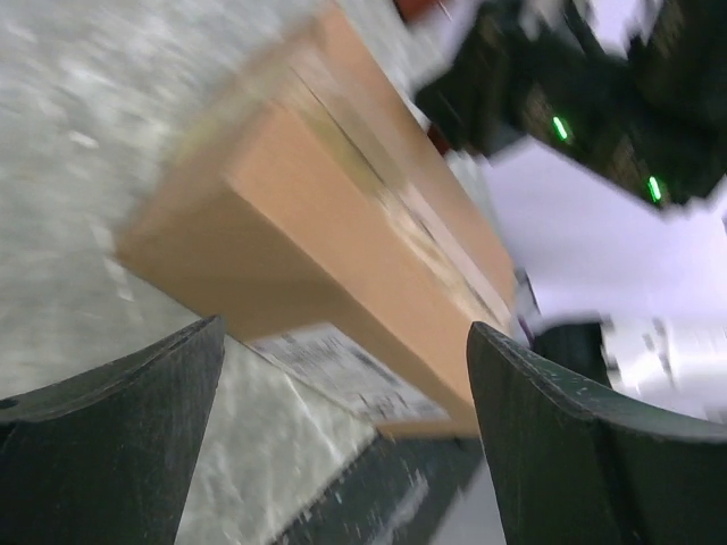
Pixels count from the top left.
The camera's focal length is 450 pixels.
the point at (537, 195) vs the point at (88, 454), which is further away

point at (537, 195)

depth from camera for the point at (198, 245)
Measure in cm.

20.5

Is the point at (442, 187) farther from the camera than the point at (278, 18), or is it the other way around?

point at (278, 18)

How far apart, point to point, are the point at (278, 18) and the point at (442, 187) (cm)?

21.4

Distance between the point at (195, 55) and the point at (537, 195) please
Measure in cm.

57.4

Say how far the point at (198, 245) is from the point at (88, 454). Measure in cm.

14.0

From the camera, how far is the point at (478, 147) (cm)?

28.5

